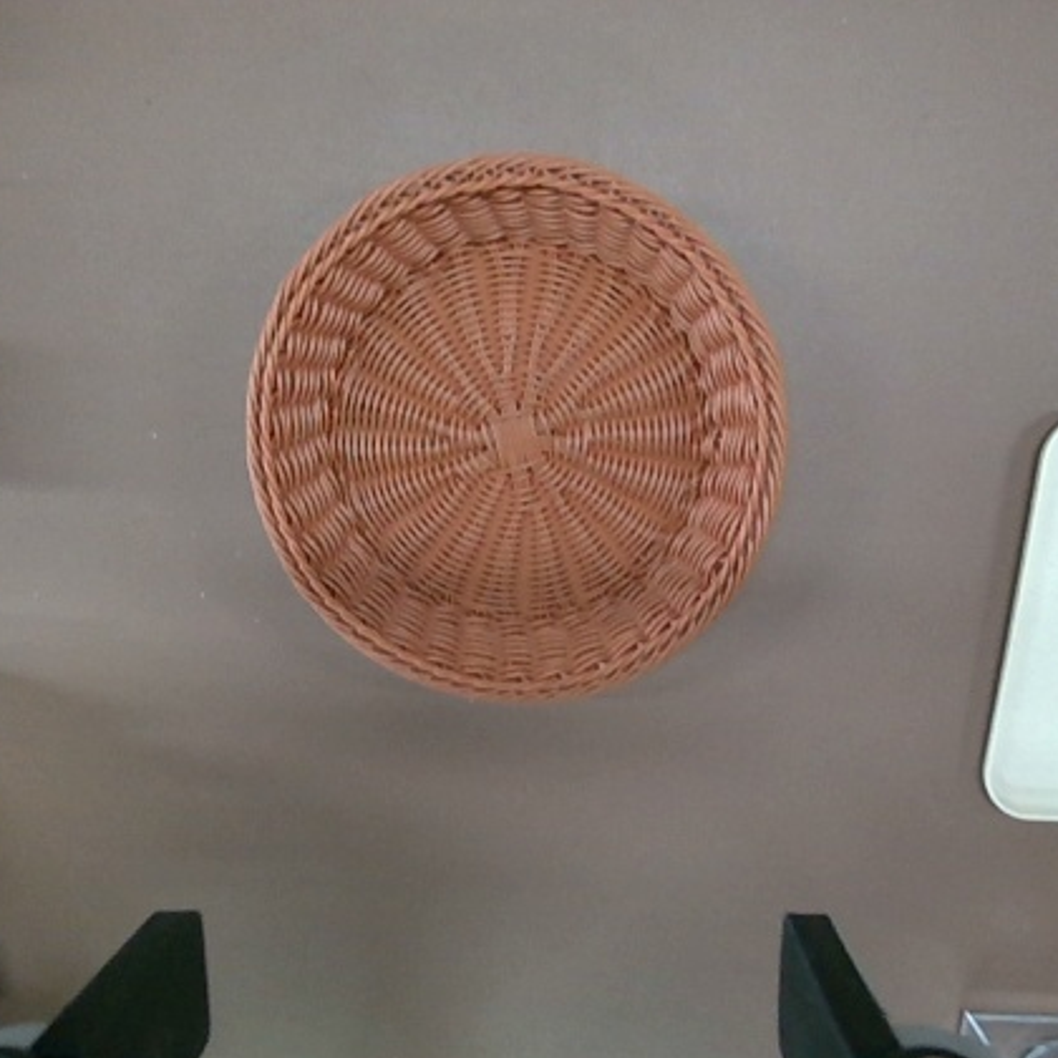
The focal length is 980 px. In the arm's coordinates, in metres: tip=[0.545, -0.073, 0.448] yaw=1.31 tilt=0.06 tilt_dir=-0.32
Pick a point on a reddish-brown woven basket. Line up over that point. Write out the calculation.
Reddish-brown woven basket: pixel (512, 426)
Going straight down, the gripper lands at: (551, 540)
Gap right in the picture ≈ -0.021 m
Gap up in the picture ≈ 0.067 m
Picture right, in the arm's axes = (cos(yaw), sin(yaw)) = (cos(1.31), sin(1.31)) = (0.258, 0.966)
Picture up, in the arm's axes = (-sin(yaw), cos(yaw)) = (-0.966, 0.258)
Move = gap right · picture right + gap up · picture up = -0.021 · (0.258, 0.966) + 0.067 · (-0.966, 0.258) = (-0.070, -0.003) m
Target = tip + move = (0.545, -0.073) + (-0.070, -0.003) = (0.475, -0.076) m
Distance to move = √((-0.070)² + (-0.003)²) = 0.070 m
Lined up before moving (within 0.02 m)? 0.070 ≥ 0.02, so no
